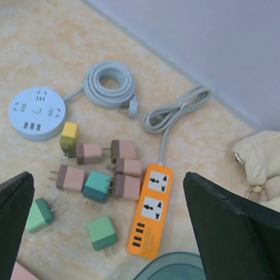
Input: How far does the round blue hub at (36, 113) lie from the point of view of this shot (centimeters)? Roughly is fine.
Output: About 48 centimeters.
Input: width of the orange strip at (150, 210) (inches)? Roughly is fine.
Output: About 2 inches.
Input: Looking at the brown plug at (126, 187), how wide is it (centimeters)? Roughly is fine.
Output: About 5 centimeters.
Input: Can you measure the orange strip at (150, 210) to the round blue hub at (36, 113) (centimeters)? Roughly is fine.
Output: About 28 centimeters.
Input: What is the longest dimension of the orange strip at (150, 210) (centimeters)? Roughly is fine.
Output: About 16 centimeters.
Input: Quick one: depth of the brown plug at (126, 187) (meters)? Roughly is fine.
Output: About 0.44 meters.
